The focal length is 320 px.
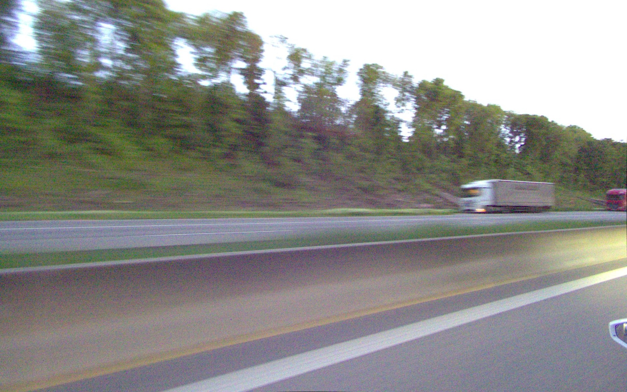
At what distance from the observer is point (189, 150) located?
4869 centimetres

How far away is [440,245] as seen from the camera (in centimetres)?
505

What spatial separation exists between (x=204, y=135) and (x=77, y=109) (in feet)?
56.0

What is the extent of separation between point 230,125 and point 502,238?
46.1m

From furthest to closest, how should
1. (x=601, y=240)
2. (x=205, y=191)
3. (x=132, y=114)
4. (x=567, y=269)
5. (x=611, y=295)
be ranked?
(x=132, y=114) > (x=205, y=191) > (x=601, y=240) > (x=567, y=269) > (x=611, y=295)

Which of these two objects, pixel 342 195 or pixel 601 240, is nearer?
pixel 601 240

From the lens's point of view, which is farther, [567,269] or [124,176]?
[124,176]

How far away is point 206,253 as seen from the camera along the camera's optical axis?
12.9 feet

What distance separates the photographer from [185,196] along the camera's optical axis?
3547cm

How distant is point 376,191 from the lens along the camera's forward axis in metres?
53.2

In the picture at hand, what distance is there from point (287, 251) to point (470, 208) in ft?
132

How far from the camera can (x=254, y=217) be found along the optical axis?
22.2m

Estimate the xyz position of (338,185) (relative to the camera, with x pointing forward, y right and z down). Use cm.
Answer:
(5011, 351, -196)

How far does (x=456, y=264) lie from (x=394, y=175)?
59.5 meters

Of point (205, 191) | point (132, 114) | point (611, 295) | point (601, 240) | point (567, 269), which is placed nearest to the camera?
point (611, 295)

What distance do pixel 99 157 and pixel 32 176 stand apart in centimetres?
590

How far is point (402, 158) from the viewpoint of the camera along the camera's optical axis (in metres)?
73.7

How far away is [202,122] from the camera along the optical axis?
5168cm

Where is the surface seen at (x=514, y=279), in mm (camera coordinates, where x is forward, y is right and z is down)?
(5803, 3577, 1413)

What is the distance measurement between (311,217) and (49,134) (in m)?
38.7

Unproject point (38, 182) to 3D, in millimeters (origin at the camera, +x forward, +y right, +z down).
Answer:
(30673, -26514, -1485)

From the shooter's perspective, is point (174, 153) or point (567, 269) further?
point (174, 153)

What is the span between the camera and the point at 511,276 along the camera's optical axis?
5834 millimetres
